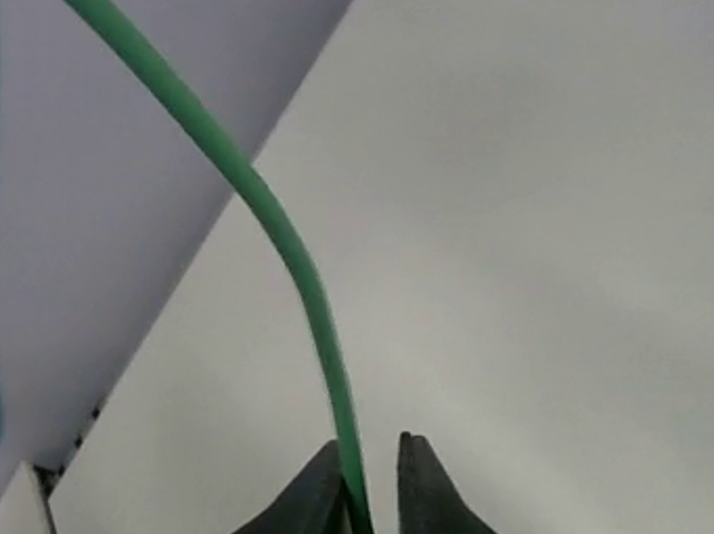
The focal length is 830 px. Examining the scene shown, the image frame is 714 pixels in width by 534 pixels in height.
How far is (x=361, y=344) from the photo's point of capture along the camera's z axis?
17.36 inches

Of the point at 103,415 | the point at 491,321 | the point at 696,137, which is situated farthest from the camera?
the point at 103,415

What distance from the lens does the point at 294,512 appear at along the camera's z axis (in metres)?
0.104

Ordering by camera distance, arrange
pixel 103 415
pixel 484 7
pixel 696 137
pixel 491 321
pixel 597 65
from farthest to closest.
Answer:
pixel 103 415
pixel 484 7
pixel 597 65
pixel 491 321
pixel 696 137

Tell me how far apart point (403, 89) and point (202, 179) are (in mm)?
239

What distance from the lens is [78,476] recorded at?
63.3cm

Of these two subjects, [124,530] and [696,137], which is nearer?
[696,137]

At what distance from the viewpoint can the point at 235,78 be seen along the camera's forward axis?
69.5cm

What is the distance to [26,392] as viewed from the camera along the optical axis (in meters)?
0.709

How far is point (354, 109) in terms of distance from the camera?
572 millimetres

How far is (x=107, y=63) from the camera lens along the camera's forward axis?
2.146ft

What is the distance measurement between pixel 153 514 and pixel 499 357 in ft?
0.904

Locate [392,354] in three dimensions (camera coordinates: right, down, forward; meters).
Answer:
(0.018, 0.045, 0.416)

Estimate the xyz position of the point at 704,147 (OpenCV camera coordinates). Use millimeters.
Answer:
(140, -48, 330)

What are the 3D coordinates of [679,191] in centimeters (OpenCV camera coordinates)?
(13.0, -3.0, 32.9)

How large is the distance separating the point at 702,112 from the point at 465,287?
131mm

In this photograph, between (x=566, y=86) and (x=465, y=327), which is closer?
(x=465, y=327)

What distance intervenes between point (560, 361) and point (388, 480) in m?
0.101

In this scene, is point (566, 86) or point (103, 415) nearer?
point (566, 86)

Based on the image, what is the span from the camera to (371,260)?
47.1cm

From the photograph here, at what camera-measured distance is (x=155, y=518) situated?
517 millimetres

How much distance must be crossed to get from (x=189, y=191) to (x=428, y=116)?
0.923 feet

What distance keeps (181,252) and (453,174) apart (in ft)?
1.120
